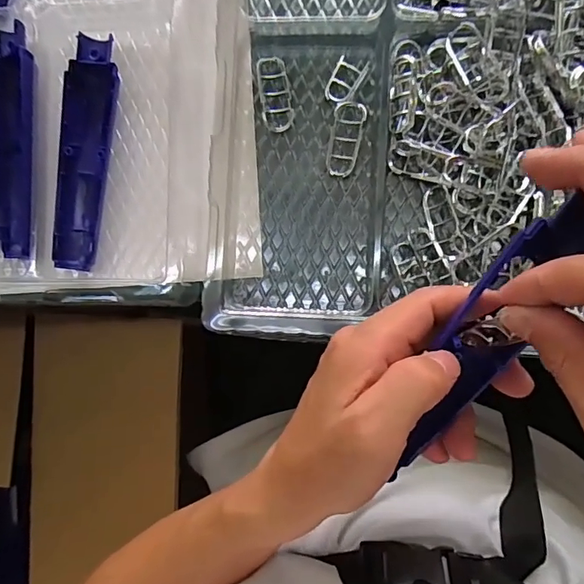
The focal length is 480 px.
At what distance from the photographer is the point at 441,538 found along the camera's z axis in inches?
11.85

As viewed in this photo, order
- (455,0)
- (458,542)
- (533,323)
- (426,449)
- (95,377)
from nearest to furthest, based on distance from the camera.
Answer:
(533,323) → (426,449) → (458,542) → (455,0) → (95,377)

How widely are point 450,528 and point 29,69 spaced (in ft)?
1.429

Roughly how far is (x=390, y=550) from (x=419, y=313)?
16.5cm

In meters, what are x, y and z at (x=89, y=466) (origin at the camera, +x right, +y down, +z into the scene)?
(-0.287, 0.248, 0.658)

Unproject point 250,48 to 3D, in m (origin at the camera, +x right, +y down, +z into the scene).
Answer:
(-0.031, -0.179, 0.357)

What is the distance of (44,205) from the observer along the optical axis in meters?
0.364

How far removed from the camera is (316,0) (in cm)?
35.9

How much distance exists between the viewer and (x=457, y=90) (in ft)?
1.050

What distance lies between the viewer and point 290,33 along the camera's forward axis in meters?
0.354

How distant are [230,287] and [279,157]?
0.332 feet

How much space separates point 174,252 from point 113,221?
6.4 cm

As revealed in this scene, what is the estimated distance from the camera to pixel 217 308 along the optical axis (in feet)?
1.046

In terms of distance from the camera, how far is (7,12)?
0.370 m

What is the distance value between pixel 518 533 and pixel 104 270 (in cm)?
33.9

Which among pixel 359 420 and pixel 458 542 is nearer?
pixel 359 420

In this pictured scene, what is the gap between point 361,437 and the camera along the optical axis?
0.200m

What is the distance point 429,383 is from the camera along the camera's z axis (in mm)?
206

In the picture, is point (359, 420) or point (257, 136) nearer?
point (359, 420)

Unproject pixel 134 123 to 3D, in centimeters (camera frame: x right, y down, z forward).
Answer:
(-12.1, -12.8, 36.6)

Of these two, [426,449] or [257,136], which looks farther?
[257,136]

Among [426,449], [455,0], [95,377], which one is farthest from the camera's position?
[95,377]

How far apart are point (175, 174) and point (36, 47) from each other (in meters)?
0.152
